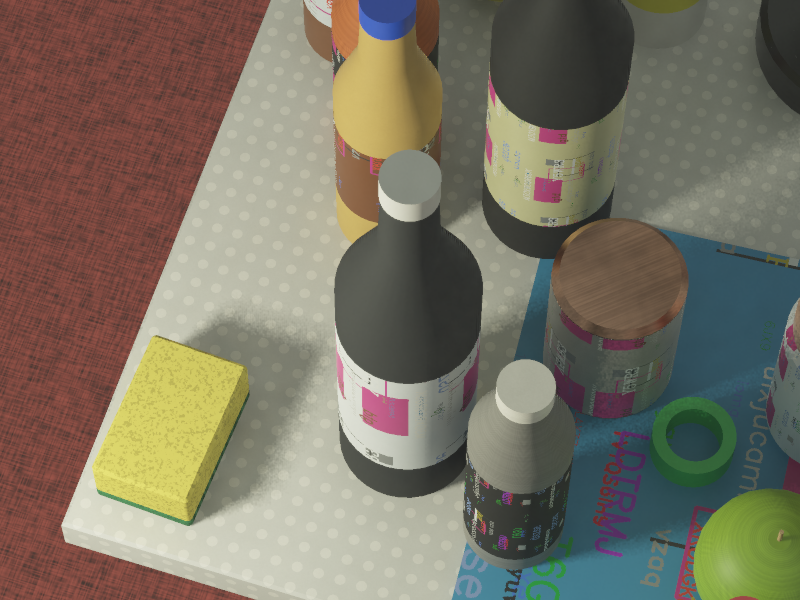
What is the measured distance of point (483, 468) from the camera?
1.567 metres

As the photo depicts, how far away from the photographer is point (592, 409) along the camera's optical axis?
170.0 centimetres

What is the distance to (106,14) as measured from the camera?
9.145ft

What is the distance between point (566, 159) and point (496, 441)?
187 millimetres

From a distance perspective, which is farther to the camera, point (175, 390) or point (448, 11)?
point (448, 11)

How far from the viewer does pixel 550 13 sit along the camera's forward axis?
156.0 cm

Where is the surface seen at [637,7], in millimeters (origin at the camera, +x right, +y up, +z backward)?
(140, 173, -1790)

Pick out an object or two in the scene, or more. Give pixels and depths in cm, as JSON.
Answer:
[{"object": "bottle", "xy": [407, 338], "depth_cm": 151.9}]

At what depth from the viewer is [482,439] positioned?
5.109ft

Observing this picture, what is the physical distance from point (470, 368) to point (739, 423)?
203mm

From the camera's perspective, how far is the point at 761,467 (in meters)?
1.699

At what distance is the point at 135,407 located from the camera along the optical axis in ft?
5.502

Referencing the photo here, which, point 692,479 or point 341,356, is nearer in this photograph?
point 341,356

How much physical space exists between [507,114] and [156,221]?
3.582ft

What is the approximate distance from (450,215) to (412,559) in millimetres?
217

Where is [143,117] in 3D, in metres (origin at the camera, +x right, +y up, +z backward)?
(-0.232, 0.165, -2.738)

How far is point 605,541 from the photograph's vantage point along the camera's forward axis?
5.507 ft

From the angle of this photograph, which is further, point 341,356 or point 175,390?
point 175,390
